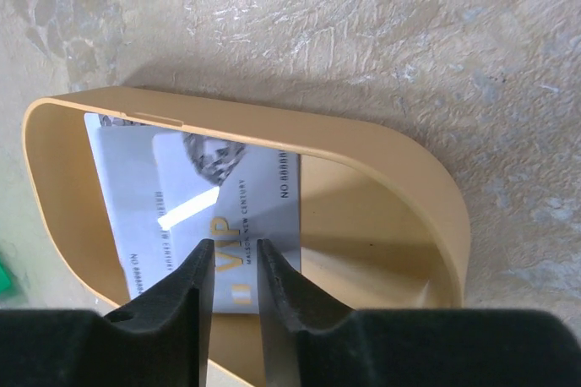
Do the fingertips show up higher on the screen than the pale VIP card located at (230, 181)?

No.

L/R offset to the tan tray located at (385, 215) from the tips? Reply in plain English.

Should be 5.2 cm right.

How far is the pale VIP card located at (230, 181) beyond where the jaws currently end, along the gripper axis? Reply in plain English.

1.6 cm or so.

